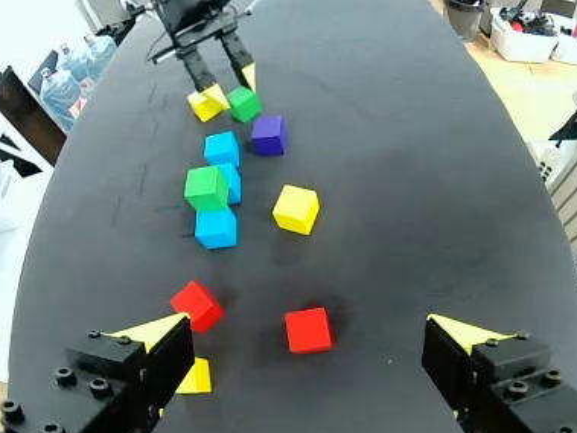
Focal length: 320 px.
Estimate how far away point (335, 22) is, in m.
0.488
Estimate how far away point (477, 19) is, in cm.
149.6
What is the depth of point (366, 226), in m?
0.292
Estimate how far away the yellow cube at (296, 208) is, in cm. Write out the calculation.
Real size: about 3.9 cm
Edge pixels: (289, 230), (303, 188)
Size in pixels = sqrt((303 - 289)^2 + (230 - 188)^2) = 44 px
Distance from the camera = focal length * real size / size in pixels = 320 * 3.9 / 44 = 28.4 cm
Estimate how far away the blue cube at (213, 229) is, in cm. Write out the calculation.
Real size: about 3.8 cm
Edge pixels: (195, 229), (236, 229)
Size in pixels = 236 - 195 = 41 px
Distance from the camera = focal length * real size / size in pixels = 320 * 3.8 / 41 = 29.7 cm
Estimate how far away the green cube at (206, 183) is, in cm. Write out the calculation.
Real size: about 3.9 cm
Edge pixels: (206, 166), (206, 211)
Size in pixels = 211 - 166 = 45 px
Distance from the camera = focal length * real size / size in pixels = 320 * 3.9 / 45 = 27.7 cm
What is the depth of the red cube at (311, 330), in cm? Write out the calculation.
Real size: about 3.0 cm
Edge pixels: (288, 334), (329, 328)
Size in pixels = sqrt((329 - 288)^2 + (334 - 328)^2) = 41 px
Distance from the camera = focal length * real size / size in pixels = 320 * 3.0 / 41 = 23.4 cm
